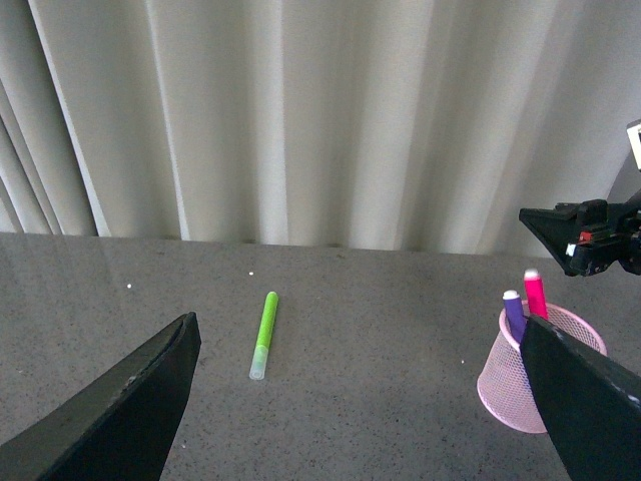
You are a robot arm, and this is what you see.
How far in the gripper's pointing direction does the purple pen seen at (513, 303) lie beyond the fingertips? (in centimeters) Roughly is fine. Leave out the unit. 21
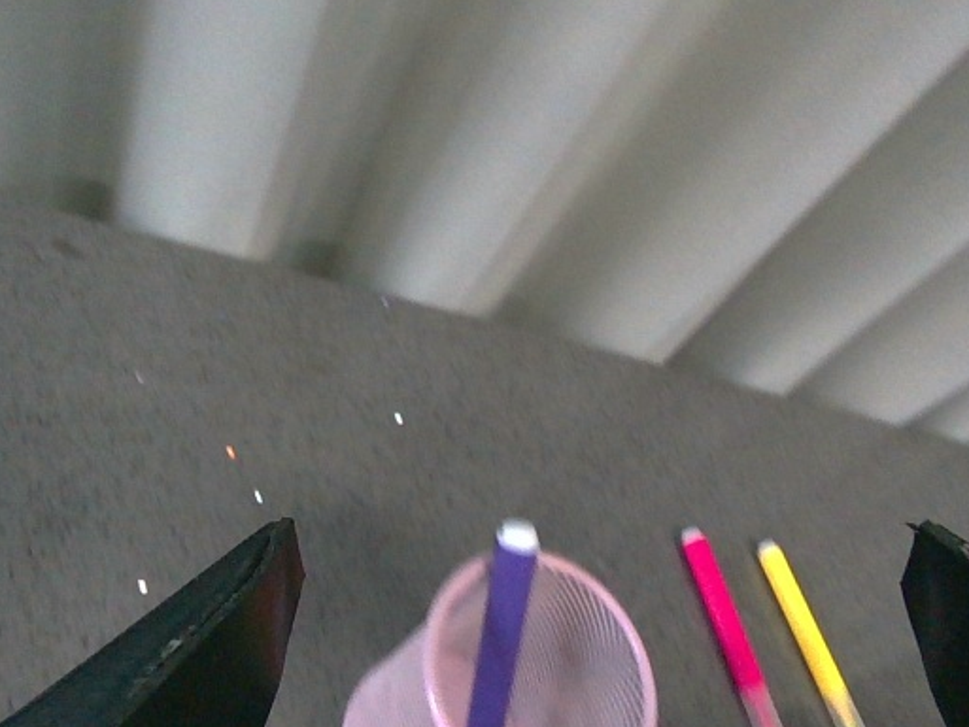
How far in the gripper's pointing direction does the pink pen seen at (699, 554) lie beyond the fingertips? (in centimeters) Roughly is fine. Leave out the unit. 27
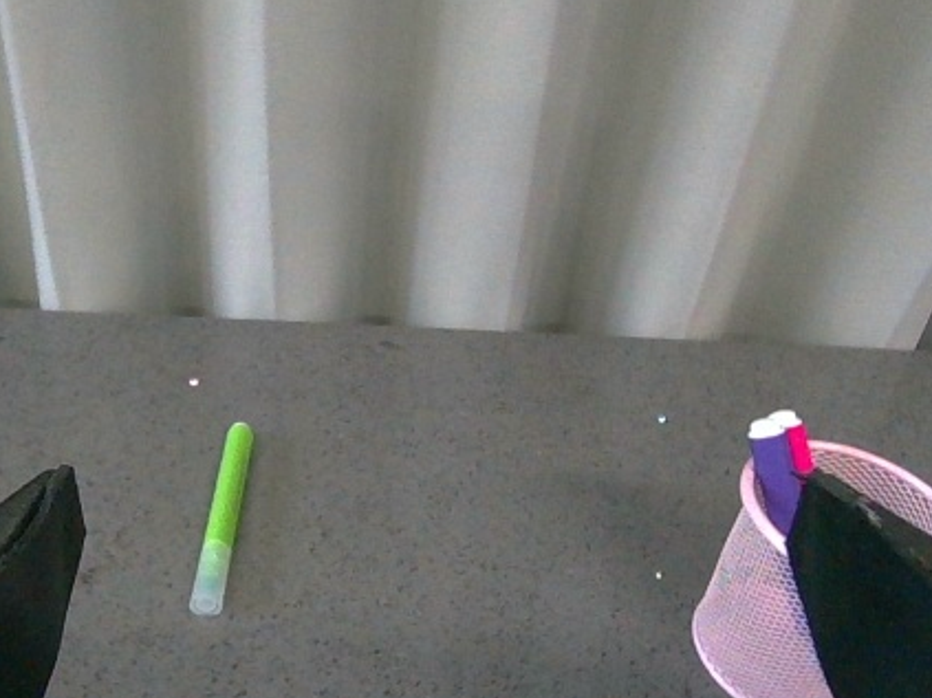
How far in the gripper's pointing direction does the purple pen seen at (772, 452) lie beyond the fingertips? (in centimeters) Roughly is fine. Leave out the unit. 20
